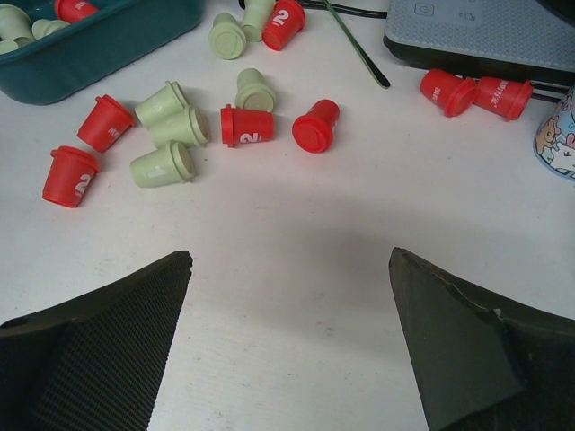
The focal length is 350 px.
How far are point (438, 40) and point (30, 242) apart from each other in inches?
14.75

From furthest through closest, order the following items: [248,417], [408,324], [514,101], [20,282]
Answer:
[514,101] → [20,282] → [248,417] → [408,324]

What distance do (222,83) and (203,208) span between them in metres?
0.138

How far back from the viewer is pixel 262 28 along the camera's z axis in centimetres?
35.5

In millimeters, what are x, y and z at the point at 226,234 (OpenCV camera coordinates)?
(-50, 13, 276)

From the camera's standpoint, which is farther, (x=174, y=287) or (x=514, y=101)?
(x=514, y=101)

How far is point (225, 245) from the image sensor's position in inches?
10.74

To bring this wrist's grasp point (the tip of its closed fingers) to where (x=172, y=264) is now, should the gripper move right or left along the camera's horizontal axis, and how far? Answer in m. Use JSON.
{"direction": "left", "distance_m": 0.038}

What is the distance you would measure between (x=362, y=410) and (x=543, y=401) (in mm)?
189

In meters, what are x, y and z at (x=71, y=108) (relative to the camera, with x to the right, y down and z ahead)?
(-0.208, -0.104, 0.333)

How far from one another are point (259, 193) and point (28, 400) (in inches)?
9.30

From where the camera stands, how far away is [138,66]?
0.355m

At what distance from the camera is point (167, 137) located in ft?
0.951

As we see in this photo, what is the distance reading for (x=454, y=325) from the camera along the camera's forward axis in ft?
0.296

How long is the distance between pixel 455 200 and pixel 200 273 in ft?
0.694

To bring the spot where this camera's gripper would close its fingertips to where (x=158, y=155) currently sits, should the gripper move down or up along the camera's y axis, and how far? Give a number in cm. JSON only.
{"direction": "up", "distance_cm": 6.6}

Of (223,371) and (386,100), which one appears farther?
(386,100)

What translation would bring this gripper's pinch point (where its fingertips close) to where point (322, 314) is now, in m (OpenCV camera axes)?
(0.028, 0.051, 0.102)

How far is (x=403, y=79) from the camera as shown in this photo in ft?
1.138

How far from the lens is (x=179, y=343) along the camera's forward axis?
242 millimetres

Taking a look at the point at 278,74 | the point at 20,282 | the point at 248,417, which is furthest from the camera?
the point at 278,74

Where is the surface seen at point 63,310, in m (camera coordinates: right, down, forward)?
(-0.056, 0.023, 0.086)

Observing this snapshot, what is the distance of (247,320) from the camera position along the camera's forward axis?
249mm

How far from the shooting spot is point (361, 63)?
1.171 ft

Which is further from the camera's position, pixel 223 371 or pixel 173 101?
pixel 173 101

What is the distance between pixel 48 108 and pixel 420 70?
1.199ft

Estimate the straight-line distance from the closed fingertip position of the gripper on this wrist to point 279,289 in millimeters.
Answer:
115
